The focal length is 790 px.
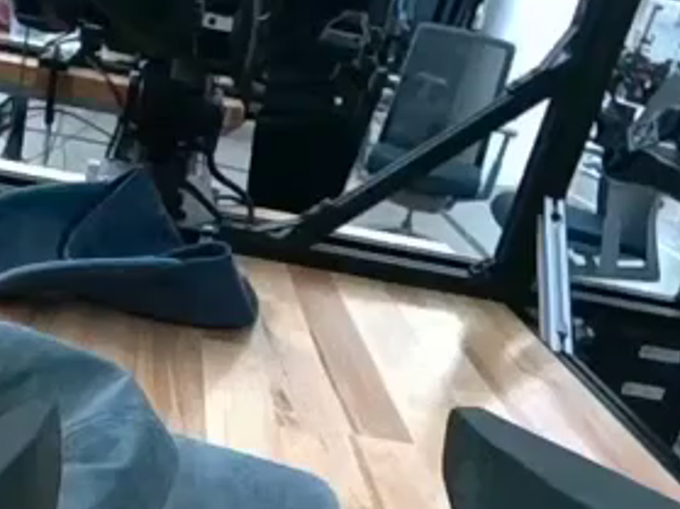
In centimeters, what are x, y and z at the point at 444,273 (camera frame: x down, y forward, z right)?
(2.1, 83.3, 10.2)

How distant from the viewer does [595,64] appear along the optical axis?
0.776 m

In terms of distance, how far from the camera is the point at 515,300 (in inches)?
33.27

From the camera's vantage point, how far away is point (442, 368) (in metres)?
0.638

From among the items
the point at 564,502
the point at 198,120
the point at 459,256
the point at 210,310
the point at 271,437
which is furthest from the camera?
the point at 459,256

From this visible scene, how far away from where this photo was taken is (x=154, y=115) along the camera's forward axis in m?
0.693

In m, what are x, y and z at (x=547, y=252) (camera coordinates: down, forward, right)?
(-0.001, 0.813, 0.195)

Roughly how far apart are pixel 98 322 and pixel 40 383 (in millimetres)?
203

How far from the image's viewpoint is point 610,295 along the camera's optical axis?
2.923ft

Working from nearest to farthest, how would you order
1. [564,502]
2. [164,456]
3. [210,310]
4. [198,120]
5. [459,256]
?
[564,502] < [164,456] < [210,310] < [198,120] < [459,256]

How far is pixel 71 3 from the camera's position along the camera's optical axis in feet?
1.720

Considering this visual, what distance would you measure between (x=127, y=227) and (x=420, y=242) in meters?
0.357

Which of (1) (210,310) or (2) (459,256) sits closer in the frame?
(1) (210,310)

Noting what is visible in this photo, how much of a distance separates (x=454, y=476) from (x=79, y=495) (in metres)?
0.212

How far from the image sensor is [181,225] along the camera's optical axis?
735 millimetres

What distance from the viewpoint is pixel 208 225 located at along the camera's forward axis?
2.472ft

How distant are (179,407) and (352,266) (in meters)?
0.364

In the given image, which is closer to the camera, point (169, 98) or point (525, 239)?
point (169, 98)

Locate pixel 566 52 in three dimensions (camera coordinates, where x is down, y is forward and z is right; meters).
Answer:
(-0.181, 0.773, 0.199)

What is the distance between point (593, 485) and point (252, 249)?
2.293 feet

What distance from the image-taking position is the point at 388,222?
89.8 centimetres

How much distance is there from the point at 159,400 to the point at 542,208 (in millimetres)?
489

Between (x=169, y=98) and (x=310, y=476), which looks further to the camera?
(x=169, y=98)
